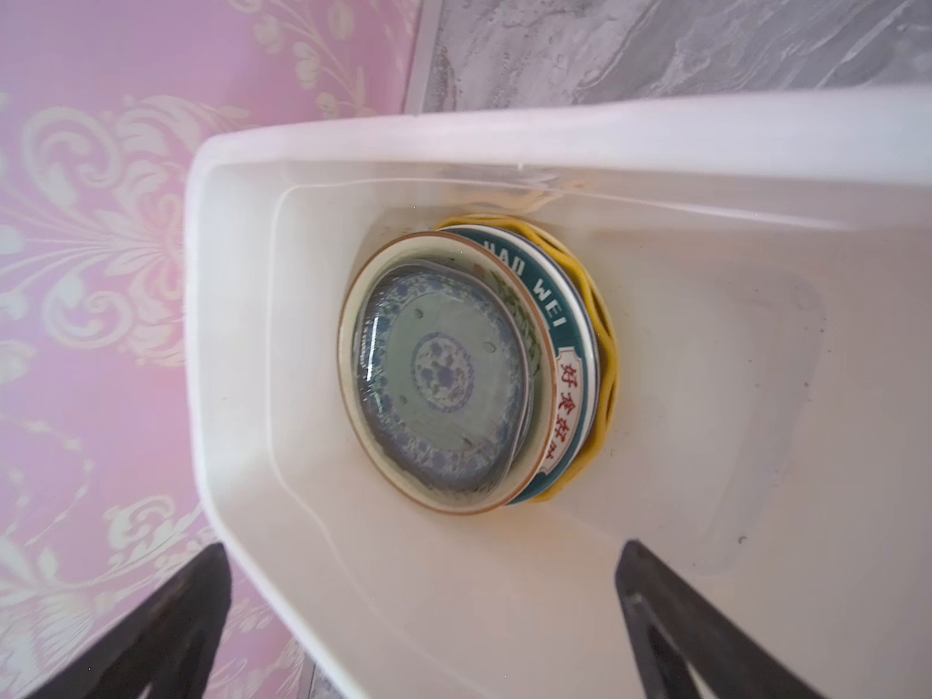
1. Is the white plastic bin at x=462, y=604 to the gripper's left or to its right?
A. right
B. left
A
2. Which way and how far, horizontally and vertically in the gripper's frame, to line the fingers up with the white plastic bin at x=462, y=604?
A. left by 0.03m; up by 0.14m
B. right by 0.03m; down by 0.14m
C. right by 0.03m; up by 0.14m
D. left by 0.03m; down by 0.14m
B
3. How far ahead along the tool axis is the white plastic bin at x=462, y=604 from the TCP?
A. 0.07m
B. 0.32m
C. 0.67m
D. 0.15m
A
